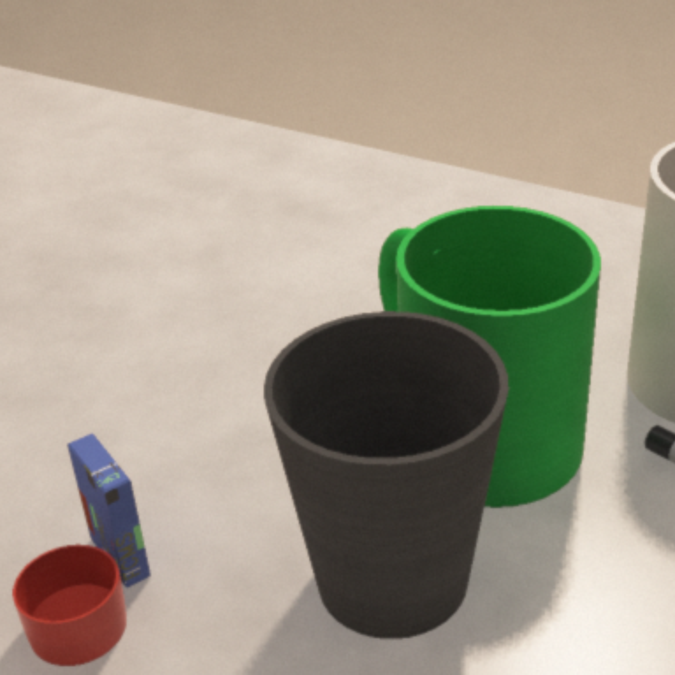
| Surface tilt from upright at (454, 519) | 7 degrees |
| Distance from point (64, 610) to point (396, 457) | 165 mm |
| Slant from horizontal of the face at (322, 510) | 83 degrees |
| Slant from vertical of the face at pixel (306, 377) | 7 degrees |
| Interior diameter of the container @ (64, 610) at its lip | 37 mm |
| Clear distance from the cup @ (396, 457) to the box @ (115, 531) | 61 mm |
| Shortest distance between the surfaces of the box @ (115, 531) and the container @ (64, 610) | 5 mm |
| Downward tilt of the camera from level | 36 degrees |
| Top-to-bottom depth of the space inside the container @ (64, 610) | 21 mm |
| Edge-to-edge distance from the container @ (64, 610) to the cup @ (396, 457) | 70 mm |
